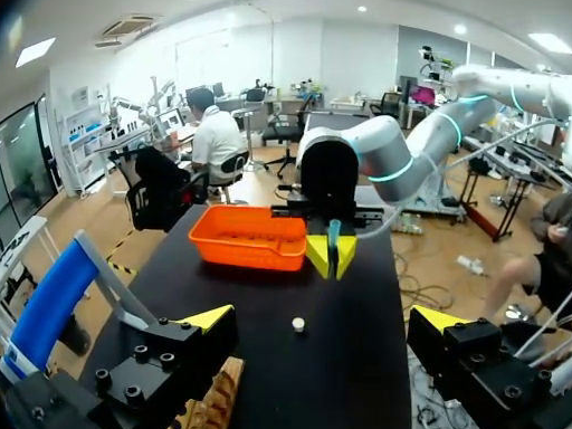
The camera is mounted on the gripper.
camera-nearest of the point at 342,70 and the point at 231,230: the point at 231,230
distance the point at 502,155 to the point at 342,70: 370.9 cm
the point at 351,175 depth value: 27.3 cm
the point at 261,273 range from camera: 56.4 cm
